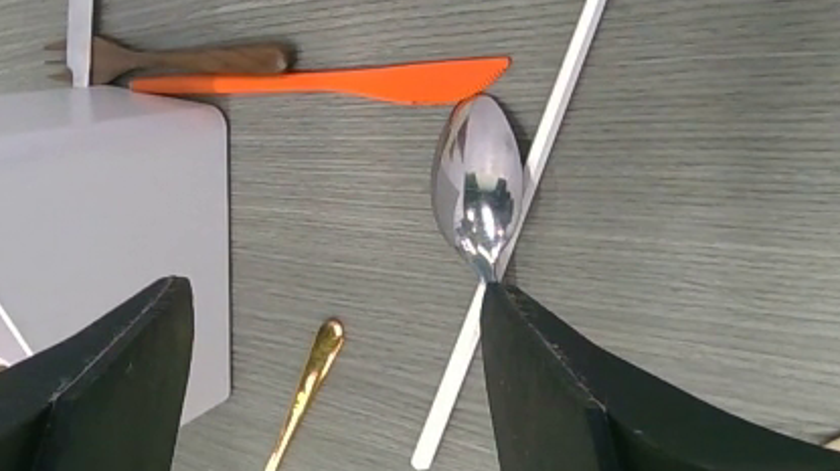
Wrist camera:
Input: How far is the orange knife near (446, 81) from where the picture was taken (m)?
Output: 0.26 metres.
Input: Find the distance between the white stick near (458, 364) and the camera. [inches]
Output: 11 inches.
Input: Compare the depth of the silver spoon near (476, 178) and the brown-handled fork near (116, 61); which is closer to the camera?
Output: The silver spoon.
